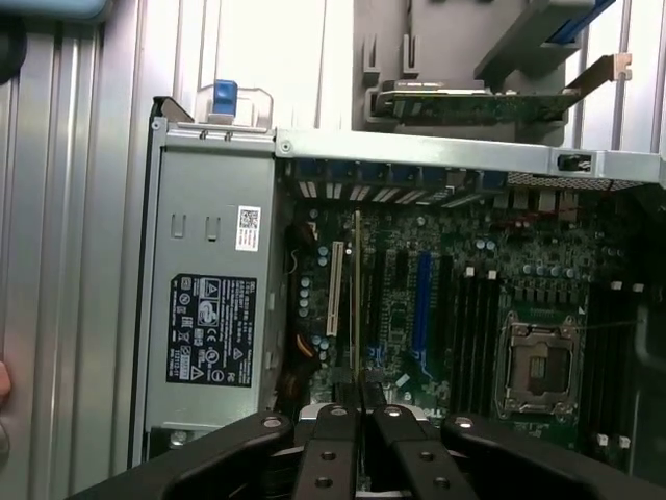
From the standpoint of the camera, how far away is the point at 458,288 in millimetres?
382

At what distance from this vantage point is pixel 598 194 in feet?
1.208

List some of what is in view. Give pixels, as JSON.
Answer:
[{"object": "ram", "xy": [357, 302]}]

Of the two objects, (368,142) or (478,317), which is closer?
(368,142)

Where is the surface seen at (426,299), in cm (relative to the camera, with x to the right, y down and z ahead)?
(8.7, 4.1, 37.7)

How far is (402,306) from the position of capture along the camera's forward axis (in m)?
0.384

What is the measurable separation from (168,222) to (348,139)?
114 mm

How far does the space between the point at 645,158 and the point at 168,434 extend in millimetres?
321

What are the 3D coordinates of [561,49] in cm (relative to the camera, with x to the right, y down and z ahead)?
(20.5, -18.3, 36.1)

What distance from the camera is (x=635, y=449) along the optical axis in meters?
0.378

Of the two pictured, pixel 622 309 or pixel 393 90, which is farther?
pixel 622 309

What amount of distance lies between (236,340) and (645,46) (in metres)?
0.477

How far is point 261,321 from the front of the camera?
23.9cm

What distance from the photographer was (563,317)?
38.4cm

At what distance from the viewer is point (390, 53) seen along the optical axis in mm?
392

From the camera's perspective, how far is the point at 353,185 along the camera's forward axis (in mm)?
292

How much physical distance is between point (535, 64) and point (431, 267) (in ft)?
0.711

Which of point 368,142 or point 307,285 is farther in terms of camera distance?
point 307,285
